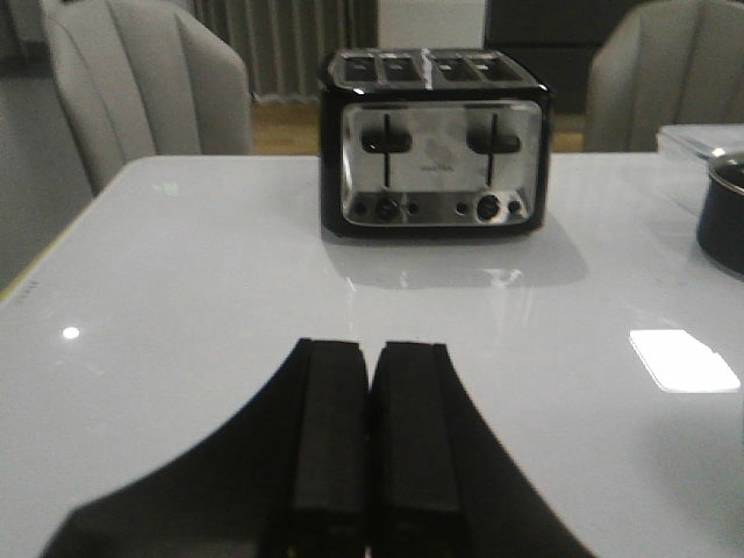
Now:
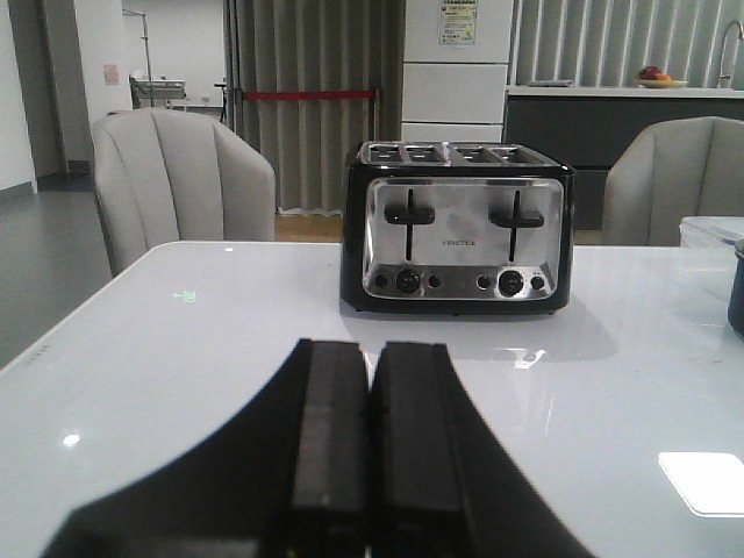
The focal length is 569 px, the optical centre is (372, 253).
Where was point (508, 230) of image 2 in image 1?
[485, 156]
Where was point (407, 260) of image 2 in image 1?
[386, 188]
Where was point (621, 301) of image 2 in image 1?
[595, 217]
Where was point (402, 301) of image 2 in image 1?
[383, 228]
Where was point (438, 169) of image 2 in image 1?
[414, 92]
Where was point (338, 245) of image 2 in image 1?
[317, 162]
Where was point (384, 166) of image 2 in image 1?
[358, 90]
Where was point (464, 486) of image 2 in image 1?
on the gripper
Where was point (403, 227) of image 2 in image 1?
[381, 154]
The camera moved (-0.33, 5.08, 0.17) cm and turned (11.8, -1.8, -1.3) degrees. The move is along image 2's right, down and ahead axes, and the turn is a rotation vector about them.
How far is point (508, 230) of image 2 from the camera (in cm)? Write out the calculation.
Same point in image 1: (485, 156)
Lens distortion: small
Without the rotation = (485, 156) rotated by (-11.8, 1.8, 1.3) degrees = (503, 277)
Parallax in y = 277 - 230 = 47 px
Pixels from centre = 277 - 253 = 24 px
Depth = (focal length · move down - pixels from centre · move ahead) / parallax = (569 · 5.08 - 24 · 0.17) / 47 = (2890.52 - 4.08) / 47 = 2886.44 / 47 = 61.4 cm
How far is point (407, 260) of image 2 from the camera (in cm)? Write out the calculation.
Same point in image 1: (386, 188)
Lens distortion: small
Without the rotation = (386, 188) rotated by (-11.8, 1.8, 1.3) degrees = (404, 306)
Parallax in y = 306 - 260 = 46 px
Pixels from centre = 306 - 253 = 53 px
Depth = (focal length · move down - pixels from centre · move ahead) / parallax = (569 · 5.08 - 53 · 0.17) / 46 = (2890.52 - 9.01) / 46 = 2881.51 / 46 = 62.6 cm
